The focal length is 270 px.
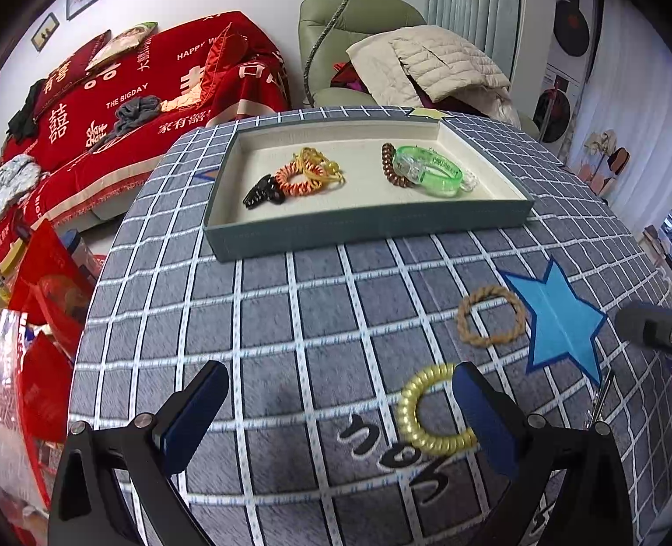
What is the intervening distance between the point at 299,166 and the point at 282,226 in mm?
94

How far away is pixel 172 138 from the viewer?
31.59 inches

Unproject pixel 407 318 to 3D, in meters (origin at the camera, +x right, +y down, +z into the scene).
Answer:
(0.045, 0.029, 0.165)

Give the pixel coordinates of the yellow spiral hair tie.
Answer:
(429, 413)

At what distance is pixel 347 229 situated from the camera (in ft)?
0.638

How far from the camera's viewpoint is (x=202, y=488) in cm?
9.6

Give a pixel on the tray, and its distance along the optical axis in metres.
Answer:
(368,229), 0.198 metres

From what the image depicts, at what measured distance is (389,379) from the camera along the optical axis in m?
0.140

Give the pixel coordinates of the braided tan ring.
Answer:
[490,316]

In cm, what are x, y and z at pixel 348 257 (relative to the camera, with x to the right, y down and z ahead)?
(0.9, -1.1, 19.9)

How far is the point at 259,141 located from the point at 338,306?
10.45 inches

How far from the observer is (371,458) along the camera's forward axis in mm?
111

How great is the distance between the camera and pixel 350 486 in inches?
4.01

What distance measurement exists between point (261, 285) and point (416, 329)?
0.107 meters

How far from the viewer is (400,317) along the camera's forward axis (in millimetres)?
165

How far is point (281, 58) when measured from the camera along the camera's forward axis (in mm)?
1166

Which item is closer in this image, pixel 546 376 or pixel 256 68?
pixel 546 376

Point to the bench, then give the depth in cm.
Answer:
(293, 337), 15.8 cm

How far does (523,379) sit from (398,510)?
4.34 inches

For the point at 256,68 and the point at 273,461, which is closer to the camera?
the point at 273,461
